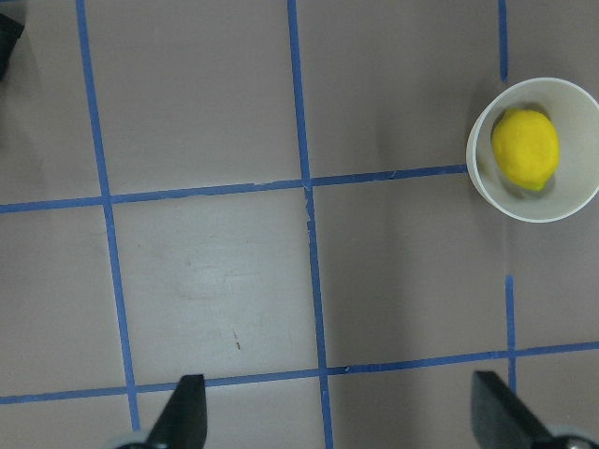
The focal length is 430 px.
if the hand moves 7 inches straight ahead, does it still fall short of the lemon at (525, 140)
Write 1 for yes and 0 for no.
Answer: 1
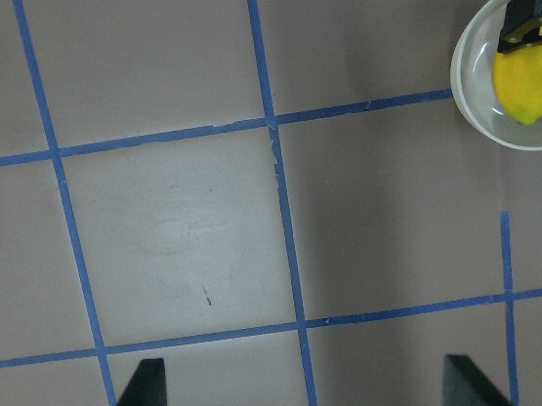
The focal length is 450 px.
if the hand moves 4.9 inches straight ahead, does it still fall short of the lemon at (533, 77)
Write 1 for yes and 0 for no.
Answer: 1
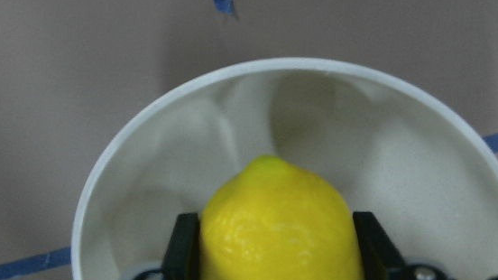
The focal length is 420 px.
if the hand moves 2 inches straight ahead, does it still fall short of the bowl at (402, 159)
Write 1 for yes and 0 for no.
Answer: 0
